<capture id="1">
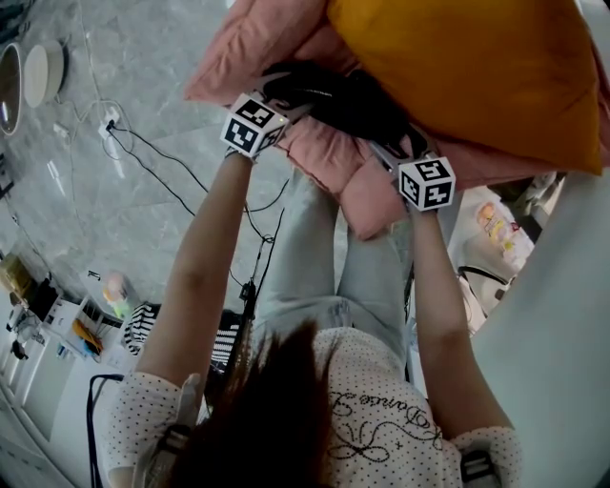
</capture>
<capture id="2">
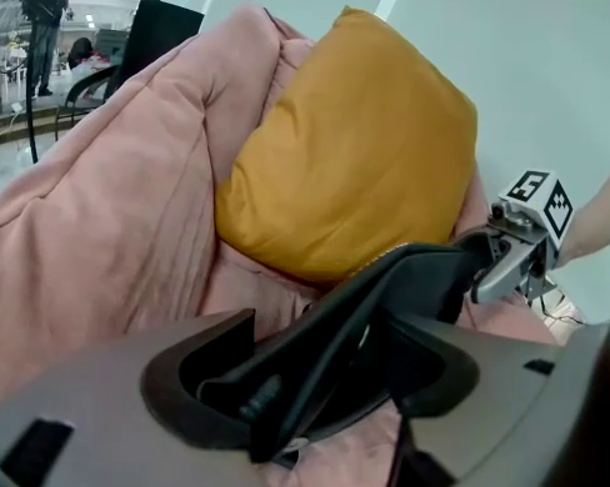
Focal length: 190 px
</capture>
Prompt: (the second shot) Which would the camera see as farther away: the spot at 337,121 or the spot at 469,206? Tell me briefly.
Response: the spot at 469,206

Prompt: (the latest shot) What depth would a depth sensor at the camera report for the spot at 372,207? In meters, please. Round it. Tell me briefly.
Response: It's 0.24 metres away.

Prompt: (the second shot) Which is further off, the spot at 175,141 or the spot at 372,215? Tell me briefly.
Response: The spot at 372,215 is further away.

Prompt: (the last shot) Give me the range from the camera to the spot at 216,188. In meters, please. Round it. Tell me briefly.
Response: Roughly 0.26 metres from the viewpoint.

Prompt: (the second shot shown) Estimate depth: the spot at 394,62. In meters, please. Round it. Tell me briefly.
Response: The camera is 0.20 metres from the spot at 394,62.

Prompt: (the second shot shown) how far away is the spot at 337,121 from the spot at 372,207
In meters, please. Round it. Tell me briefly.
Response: That's roughly 0.12 metres.

